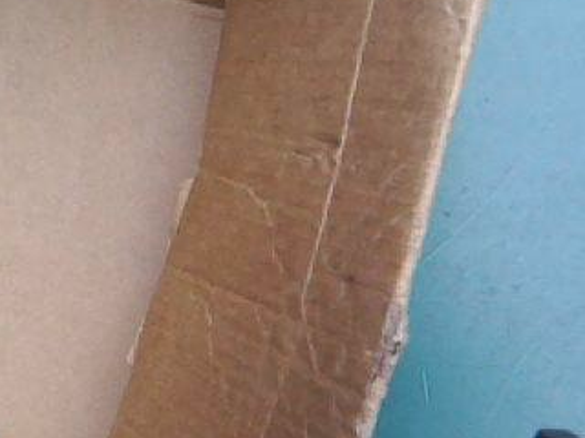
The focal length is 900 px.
Estimate the camera's range to the spot at pixel <419, 356>. In centimetres, please. Answer in JSON. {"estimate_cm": 29}
Q: distance between the spot at pixel <167, 72> and the spot at pixel <419, 356>? In centimetres, please. Answer in JSON. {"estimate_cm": 13}
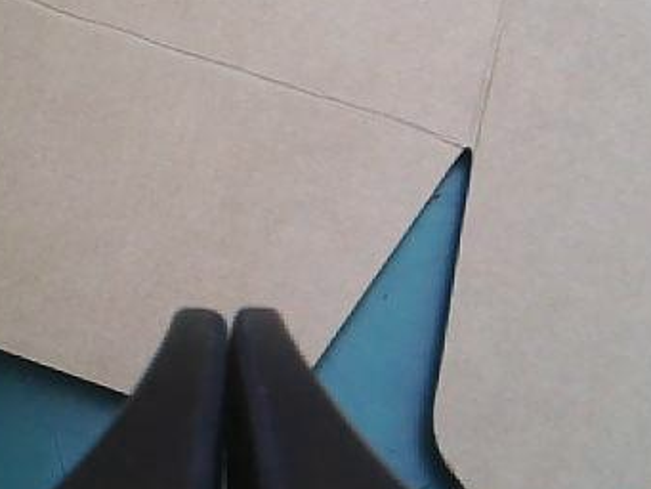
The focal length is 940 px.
Estimate the camera's range to the spot at pixel <216, 354>. In centimetres, please. Answer in JSON. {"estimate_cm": 11}
Q: distance between the spot at pixel <327, 2> and the spot at pixel <541, 54>? In centimetres, please. Answer in JSON. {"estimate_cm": 6}
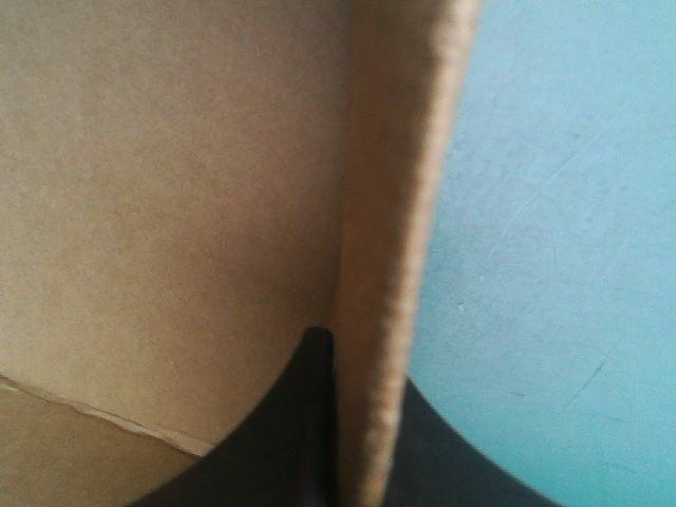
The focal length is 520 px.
Estimate the camera's range to the spot at pixel <559, 316>. In centimetres, please. Answer in JSON. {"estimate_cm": 24}
Q: distance between the spot at pixel <448, 472> and the spot at pixel <644, 95>? In centimetres, please. Answer in JSON. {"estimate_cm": 22}
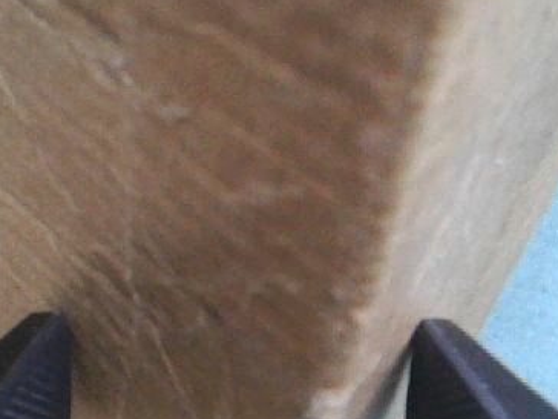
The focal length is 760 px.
Estimate the camera's range to the spot at pixel <380, 129>. In centimetres, please. Answer in JSON. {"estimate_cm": 7}
Q: distance between the spot at pixel <270, 407> and the spot at pixel <207, 214>? In centimetres, please. Answer in JSON. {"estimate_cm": 3}
